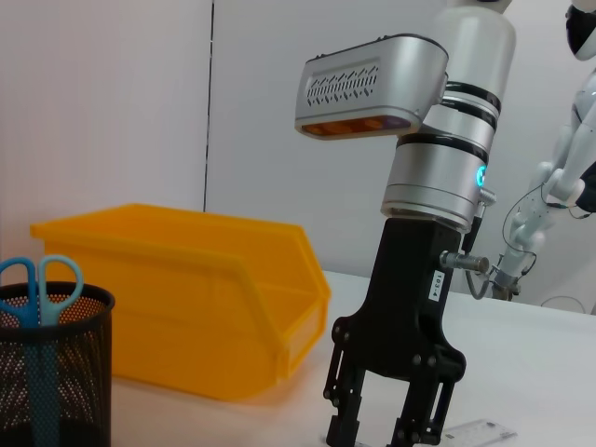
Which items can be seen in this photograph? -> A robotic arm with a gripper, an orange-yellow bin, a black mesh holder, scissors, and part of a second robotic arm are visible.
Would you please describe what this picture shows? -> A robotic arm with a silver body and a black gripper reaches down towards a white surface, beside a large plastic bin and a black mesh holder containing scissors, with part of another robotic arm visible at the right.
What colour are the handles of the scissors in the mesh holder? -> Blue and light teal
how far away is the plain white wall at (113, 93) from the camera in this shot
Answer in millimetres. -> 646
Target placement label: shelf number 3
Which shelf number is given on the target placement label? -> The label gives shelf number 3.
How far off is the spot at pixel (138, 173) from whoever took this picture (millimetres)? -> 715
